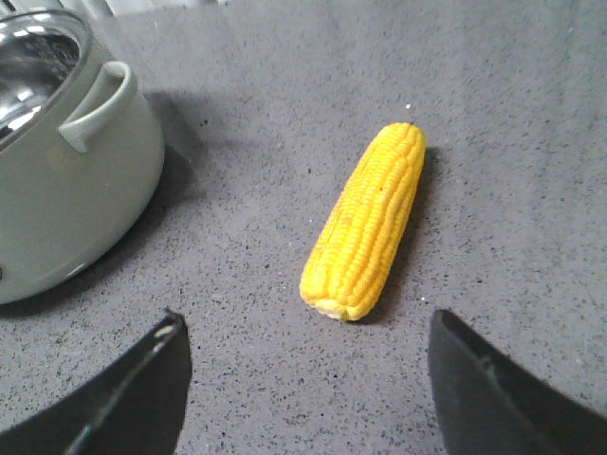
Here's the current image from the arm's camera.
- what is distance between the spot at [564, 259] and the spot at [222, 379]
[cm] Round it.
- 23 cm.
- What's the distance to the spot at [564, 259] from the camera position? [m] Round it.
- 0.30 m.
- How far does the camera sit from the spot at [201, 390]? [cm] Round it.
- 30 cm.
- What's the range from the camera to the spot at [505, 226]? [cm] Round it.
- 32 cm.
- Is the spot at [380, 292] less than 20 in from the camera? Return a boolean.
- True
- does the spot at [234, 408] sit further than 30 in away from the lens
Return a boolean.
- False
